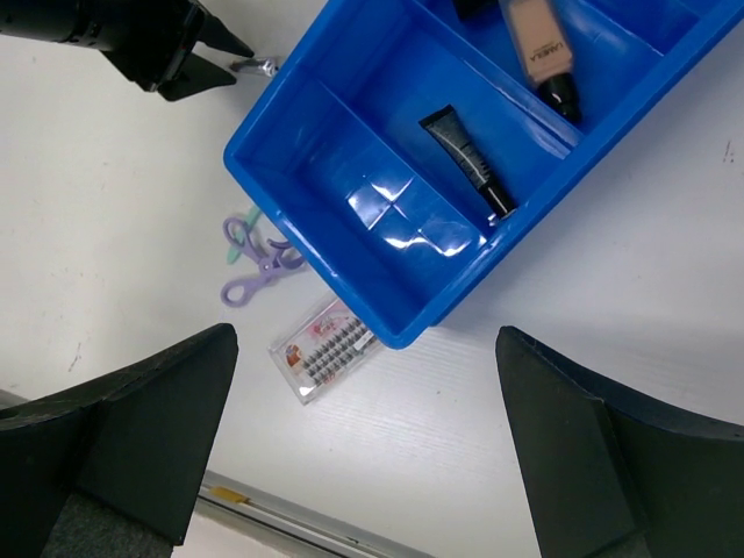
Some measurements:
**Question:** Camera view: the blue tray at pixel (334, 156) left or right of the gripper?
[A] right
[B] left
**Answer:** B

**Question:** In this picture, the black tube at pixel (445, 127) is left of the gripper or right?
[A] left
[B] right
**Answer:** B

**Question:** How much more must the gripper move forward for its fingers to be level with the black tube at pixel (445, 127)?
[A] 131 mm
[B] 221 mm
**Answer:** B

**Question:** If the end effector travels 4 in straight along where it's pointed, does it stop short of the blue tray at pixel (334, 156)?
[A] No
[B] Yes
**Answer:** B

